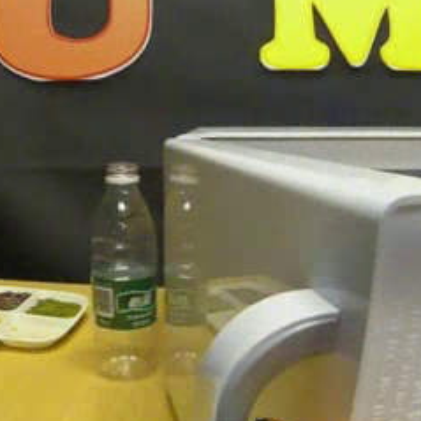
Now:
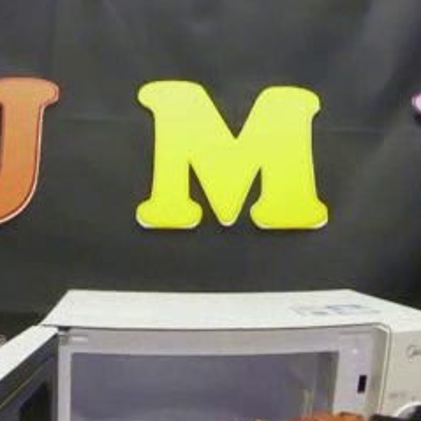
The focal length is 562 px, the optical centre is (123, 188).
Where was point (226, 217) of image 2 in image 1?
[355, 58]
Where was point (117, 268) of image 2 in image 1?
[244, 111]
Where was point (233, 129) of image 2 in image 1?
out of view
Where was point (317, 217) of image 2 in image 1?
out of view
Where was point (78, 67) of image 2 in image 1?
out of view
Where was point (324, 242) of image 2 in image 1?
out of view
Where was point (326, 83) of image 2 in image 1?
out of view
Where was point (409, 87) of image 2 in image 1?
out of view
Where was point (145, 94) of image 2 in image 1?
out of view
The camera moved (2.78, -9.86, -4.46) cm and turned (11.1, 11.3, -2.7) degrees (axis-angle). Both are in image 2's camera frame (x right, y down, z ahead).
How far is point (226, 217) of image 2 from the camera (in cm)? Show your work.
Same point in image 1: (355, 58)
Lens distortion: too large to triangulate
Estimated depth ~ 95.4 cm
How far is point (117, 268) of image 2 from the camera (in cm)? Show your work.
Same point in image 1: (244, 111)
Lens distortion: too large to triangulate
Estimated depth ~ 92.6 cm
